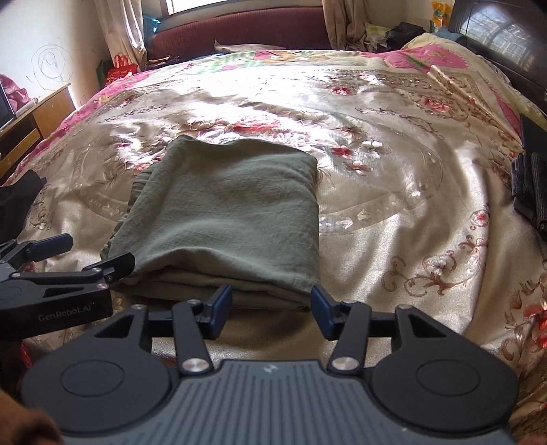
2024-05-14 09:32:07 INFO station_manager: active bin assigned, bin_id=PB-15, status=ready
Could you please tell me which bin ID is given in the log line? The bin ID is PB-15.
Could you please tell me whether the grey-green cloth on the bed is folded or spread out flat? The grey-green cloth is folded into a rough rectangle.
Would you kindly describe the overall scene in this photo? The photo shows a bedroom, with a folded grey-green cloth lying on a bed covered by a patterned sheet. Black gripper parts are visible along the bottom and left of the view. In the background there are curtains, a window and a dark red piece of furniture.
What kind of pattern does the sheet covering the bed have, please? The sheet has a floral pattern with reddish flowers on a pale background.
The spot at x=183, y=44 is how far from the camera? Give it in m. 1.706
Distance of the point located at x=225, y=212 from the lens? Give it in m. 0.251
